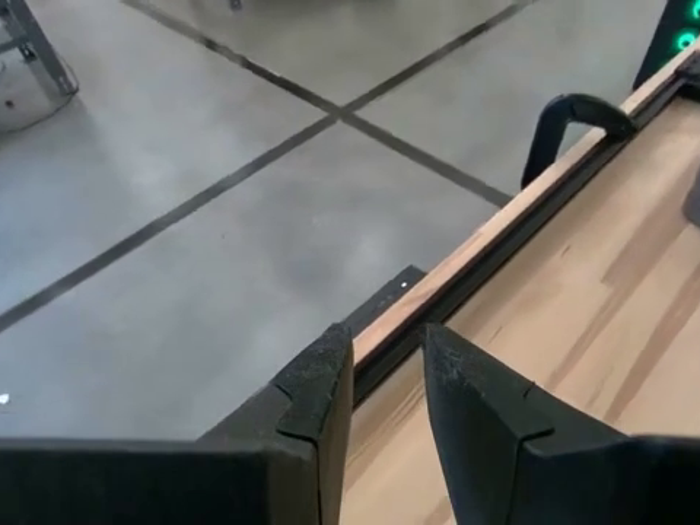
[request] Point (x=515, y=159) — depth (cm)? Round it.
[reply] roughly 185 centimetres
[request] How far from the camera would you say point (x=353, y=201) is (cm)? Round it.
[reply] roughly 177 centimetres
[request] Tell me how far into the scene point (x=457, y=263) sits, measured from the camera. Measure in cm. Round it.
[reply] roughly 42 centimetres
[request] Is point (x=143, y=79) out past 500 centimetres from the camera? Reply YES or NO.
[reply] NO
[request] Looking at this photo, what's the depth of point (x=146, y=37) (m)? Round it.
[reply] roughly 2.85 metres
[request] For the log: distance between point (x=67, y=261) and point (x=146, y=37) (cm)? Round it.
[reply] roughly 179 centimetres
